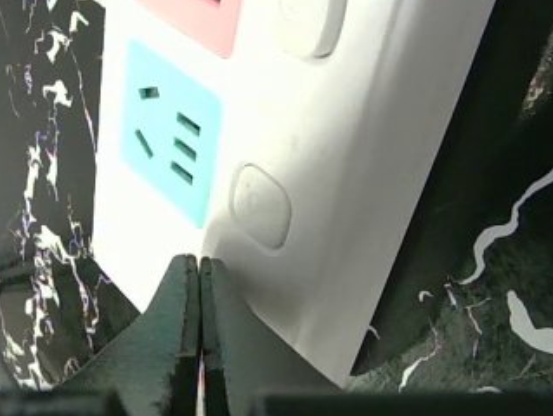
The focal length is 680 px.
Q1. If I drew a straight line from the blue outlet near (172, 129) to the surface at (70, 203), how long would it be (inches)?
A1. 5 in

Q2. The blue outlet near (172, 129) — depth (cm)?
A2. 14 cm

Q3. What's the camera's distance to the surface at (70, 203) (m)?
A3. 0.27 m

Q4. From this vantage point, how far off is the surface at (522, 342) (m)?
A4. 0.14 m

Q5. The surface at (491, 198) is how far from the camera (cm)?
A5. 13 cm

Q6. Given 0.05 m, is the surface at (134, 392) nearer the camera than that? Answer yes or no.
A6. no

